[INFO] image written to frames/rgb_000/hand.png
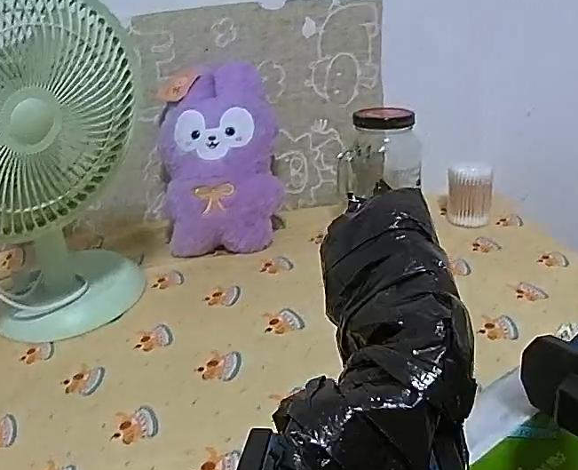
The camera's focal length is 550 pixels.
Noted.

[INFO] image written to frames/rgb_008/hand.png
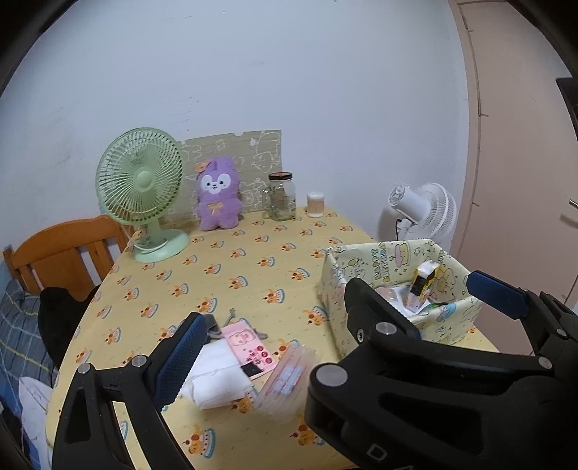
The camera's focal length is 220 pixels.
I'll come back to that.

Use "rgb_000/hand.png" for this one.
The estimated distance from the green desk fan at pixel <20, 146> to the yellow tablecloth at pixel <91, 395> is 201 mm.
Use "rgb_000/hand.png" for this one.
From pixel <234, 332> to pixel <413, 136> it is 314 mm.
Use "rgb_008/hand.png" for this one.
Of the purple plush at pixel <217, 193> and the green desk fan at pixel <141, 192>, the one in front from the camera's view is the green desk fan.
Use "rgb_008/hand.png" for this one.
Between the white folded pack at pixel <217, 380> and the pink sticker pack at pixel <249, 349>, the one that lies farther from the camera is the pink sticker pack.
